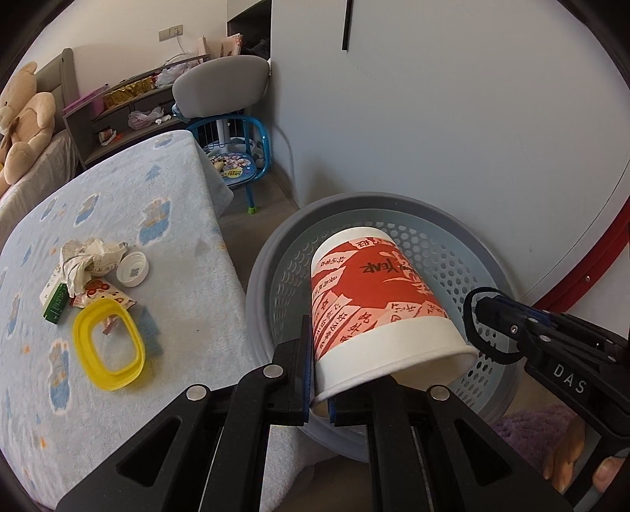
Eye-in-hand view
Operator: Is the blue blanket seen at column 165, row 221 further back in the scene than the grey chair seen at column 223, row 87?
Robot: no
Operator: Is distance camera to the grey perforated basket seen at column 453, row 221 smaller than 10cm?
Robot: no
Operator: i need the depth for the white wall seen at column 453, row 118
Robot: around 25cm
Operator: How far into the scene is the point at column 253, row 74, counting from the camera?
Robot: around 63cm
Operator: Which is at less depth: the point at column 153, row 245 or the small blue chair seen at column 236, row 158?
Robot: the point at column 153, row 245
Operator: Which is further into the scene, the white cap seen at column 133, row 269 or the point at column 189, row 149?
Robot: the point at column 189, row 149
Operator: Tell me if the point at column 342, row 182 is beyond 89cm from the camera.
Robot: no
